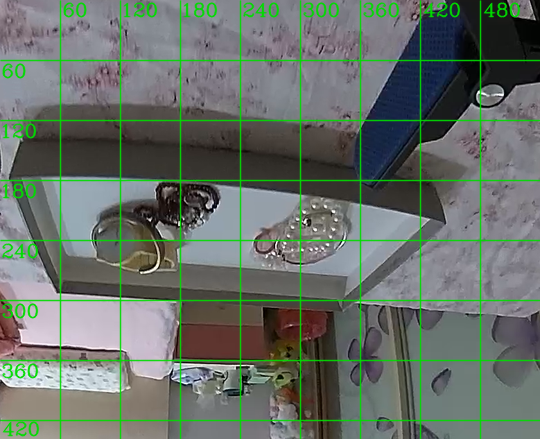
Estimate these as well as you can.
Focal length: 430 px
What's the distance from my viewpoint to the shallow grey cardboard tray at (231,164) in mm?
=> 291
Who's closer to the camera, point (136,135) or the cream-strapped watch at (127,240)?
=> point (136,135)
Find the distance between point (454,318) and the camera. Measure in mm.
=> 1403
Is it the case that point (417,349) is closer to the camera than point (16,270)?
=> no
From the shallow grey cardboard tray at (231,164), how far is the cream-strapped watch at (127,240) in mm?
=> 122
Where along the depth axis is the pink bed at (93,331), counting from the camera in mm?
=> 1477
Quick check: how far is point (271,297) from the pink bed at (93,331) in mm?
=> 1246
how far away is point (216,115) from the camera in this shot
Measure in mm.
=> 273
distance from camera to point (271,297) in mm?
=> 476
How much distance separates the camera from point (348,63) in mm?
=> 243
